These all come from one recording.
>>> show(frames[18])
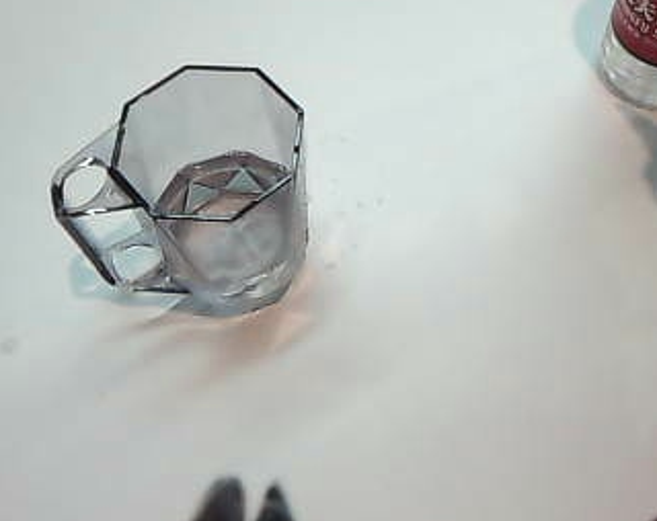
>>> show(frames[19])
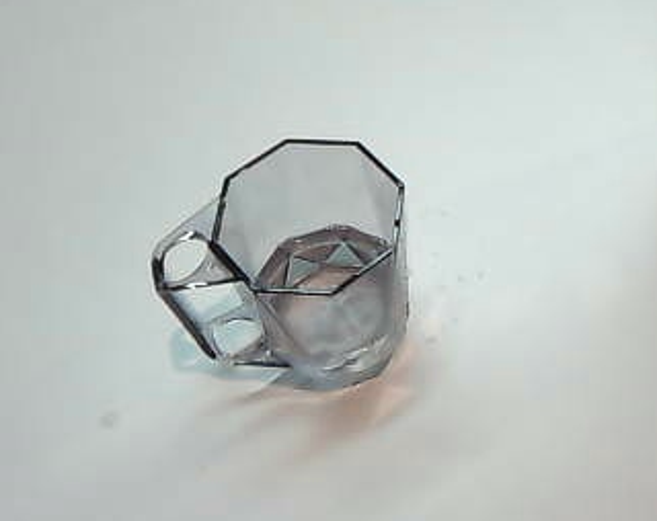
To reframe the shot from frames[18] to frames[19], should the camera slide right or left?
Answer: left
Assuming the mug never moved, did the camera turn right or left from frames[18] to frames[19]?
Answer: left
